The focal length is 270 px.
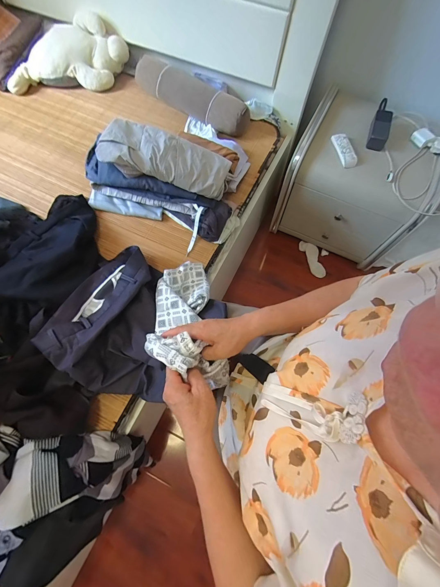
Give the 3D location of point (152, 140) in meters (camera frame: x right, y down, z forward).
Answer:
(-0.191, -0.431, 0.749)

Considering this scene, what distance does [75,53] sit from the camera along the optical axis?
1.001 metres

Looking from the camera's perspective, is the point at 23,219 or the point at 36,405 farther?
the point at 23,219

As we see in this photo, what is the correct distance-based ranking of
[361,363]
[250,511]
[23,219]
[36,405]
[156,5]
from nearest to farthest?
[361,363]
[250,511]
[36,405]
[23,219]
[156,5]

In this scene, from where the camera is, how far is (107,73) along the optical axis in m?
1.050

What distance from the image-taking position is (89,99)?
1061 mm

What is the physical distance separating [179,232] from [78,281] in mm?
329

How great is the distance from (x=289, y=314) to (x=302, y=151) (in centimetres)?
76.8

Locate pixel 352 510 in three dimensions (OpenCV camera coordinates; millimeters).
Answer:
(106, 173, 211)

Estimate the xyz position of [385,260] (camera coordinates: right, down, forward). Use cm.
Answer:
(73.4, -14.4, 117.5)

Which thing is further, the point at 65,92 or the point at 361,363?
the point at 65,92

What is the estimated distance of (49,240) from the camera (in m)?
0.740

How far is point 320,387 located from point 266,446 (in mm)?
94

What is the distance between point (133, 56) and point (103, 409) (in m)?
1.327

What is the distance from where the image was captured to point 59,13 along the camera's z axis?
1.153 metres

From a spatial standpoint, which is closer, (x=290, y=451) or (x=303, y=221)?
(x=290, y=451)

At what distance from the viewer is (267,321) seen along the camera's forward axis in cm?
41.8

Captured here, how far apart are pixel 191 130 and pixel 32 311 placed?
2.712 ft

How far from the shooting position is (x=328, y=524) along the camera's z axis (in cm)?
21.8

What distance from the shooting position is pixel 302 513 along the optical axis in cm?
23.8

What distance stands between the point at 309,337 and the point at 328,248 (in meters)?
0.988

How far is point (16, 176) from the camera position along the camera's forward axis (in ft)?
3.020

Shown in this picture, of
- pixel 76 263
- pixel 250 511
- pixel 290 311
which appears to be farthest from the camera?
pixel 76 263
